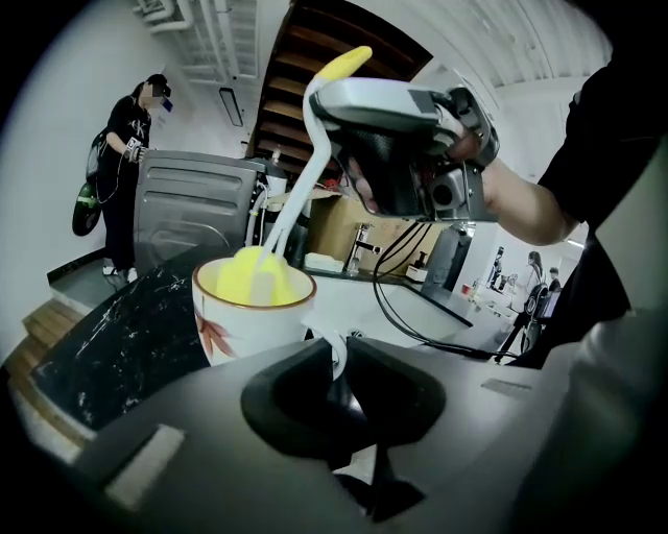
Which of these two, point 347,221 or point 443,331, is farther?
point 347,221

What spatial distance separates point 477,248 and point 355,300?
4.101 ft

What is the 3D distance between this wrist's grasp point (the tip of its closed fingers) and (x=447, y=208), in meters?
0.13

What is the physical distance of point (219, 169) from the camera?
1.419 ft

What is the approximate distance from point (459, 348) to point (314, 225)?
0.70 metres

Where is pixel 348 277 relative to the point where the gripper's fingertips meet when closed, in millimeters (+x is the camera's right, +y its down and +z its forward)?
(30, -10, 380)

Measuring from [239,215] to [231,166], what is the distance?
0.595 feet

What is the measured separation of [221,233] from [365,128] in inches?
24.13

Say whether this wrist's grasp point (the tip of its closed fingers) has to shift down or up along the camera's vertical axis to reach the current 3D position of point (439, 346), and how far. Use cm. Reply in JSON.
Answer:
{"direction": "down", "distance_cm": 8.7}

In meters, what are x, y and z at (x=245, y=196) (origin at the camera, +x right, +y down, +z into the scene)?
(-0.325, -0.244, 0.498)

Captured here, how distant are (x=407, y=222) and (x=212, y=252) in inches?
26.40

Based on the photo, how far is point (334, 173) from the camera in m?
2.25

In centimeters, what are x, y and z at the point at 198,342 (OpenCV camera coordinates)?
(-13.6, 7.8, 11.8)

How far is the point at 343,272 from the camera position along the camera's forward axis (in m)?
0.51

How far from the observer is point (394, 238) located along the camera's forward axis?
60.4 centimetres

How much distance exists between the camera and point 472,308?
18.54 inches

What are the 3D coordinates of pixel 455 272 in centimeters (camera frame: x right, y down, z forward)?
(104.2, 7.5, 118.5)

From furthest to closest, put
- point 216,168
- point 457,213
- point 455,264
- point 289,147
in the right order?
point 289,147, point 455,264, point 216,168, point 457,213

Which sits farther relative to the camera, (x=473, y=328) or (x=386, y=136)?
(x=473, y=328)

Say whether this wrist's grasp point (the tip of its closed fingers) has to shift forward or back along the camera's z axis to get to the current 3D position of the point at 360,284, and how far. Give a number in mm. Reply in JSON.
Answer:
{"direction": "forward", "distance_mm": 367}

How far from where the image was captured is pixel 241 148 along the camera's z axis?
3.21 metres

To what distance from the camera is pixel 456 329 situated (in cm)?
31.7

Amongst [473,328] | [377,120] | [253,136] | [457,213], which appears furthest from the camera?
[253,136]

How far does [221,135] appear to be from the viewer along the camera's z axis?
233.3 centimetres

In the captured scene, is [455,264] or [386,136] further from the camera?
[455,264]

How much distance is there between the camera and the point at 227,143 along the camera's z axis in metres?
2.67

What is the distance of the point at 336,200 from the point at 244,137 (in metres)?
4.47
